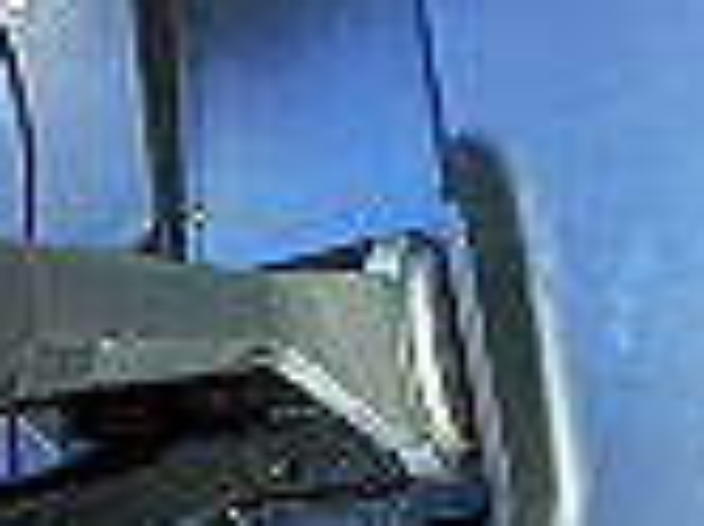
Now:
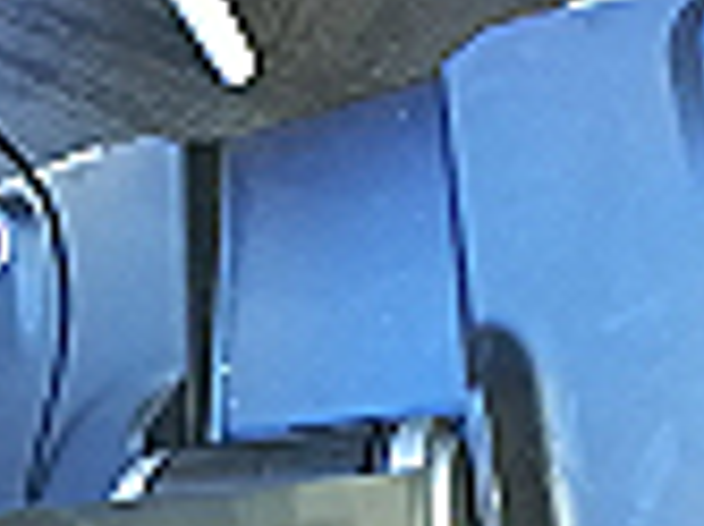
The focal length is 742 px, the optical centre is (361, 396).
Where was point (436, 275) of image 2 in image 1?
[408, 95]
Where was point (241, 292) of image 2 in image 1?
[207, 139]
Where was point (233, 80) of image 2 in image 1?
out of view
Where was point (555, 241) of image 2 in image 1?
[529, 44]
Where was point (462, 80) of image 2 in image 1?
out of view
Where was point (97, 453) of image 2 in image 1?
hidden
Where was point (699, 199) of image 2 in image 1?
out of view
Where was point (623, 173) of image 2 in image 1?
out of view
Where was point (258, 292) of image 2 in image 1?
[225, 131]
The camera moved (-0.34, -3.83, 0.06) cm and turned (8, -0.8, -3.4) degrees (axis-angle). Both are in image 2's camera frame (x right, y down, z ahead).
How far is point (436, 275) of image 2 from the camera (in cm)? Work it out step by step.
Match in image 1: (408, 95)
Lens distortion: small
With the camera's turn undone = (408, 95) rotated by (-8, 0.8, 3.4) degrees = (430, 213)
Disparity in y = 213 - 275 = -62 px
Pixels from centre = 213 - 396 = -183 px
Depth = (focal length * move down - pixels from centre * move ahead) / disparity = (742 * (-3.83) - (-183) * 0.06) / (-62) = (-2841.86 - (-10.98)) / (-62) = -2830.88 / (-62) = 45.7 cm
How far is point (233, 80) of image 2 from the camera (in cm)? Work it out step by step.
Match in image 1: out of view, so can't triangulate
Depth by eye: about 83.3 cm
